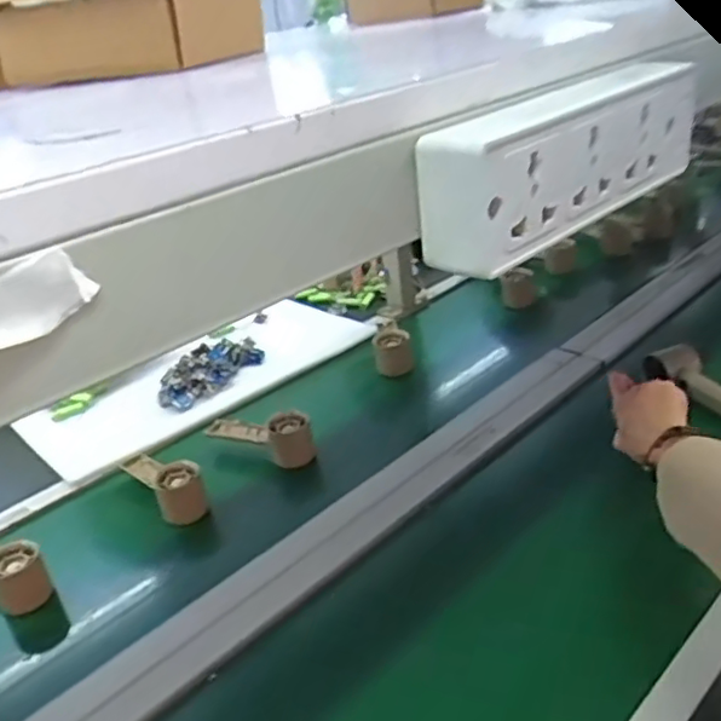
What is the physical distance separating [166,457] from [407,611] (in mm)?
433

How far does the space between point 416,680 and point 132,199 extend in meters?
0.604

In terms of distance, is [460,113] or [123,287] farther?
[460,113]

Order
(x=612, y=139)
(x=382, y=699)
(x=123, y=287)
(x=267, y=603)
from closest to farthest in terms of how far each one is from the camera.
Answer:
(x=123, y=287) → (x=612, y=139) → (x=382, y=699) → (x=267, y=603)

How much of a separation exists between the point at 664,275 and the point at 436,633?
2.767 ft

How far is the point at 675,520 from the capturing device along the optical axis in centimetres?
63.5

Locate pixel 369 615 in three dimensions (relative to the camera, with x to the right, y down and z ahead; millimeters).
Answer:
(9, 256, 740)

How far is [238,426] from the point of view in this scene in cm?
101.4

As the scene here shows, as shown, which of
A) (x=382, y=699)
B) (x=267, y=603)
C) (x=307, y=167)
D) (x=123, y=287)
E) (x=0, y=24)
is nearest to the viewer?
(x=123, y=287)

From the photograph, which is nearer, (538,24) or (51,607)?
(538,24)

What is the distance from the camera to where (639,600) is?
744 mm

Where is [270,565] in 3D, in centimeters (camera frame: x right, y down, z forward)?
(-9.6, 21.8, 78.1)

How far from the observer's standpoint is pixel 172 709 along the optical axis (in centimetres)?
63.9

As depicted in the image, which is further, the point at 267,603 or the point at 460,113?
the point at 267,603

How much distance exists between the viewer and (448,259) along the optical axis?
27.1cm

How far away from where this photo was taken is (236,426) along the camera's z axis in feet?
3.321

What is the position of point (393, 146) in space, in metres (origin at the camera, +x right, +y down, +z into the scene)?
(0.012, -0.075, 0.259)

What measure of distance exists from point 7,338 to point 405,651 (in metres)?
0.611

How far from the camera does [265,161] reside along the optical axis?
0.221 m

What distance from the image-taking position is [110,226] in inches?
7.62

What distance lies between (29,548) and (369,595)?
14.60 inches

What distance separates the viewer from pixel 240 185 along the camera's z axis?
21.7 cm

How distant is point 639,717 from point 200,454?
65.1 cm
